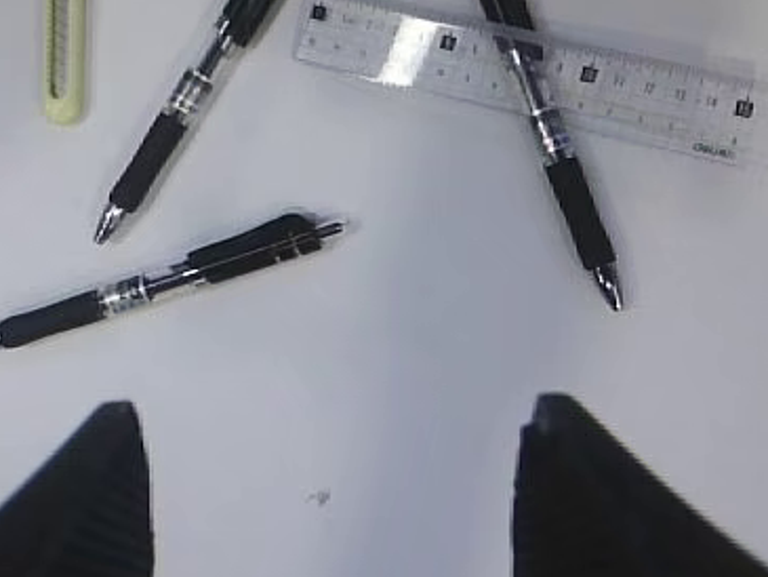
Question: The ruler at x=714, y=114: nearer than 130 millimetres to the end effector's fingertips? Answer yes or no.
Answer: No

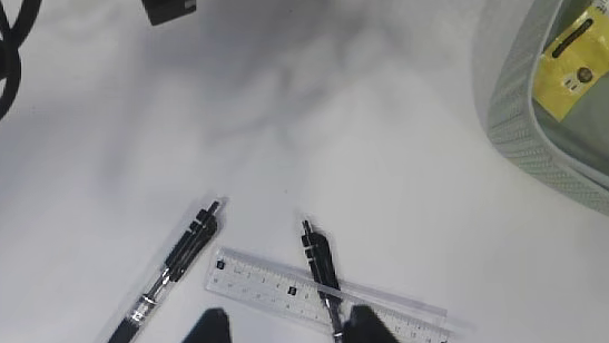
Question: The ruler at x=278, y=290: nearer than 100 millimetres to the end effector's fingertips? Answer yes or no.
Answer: No

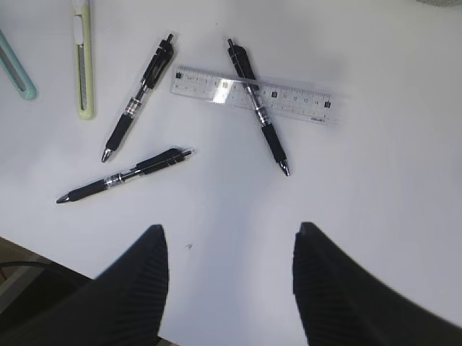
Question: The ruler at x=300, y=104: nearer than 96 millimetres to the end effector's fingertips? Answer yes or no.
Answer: No

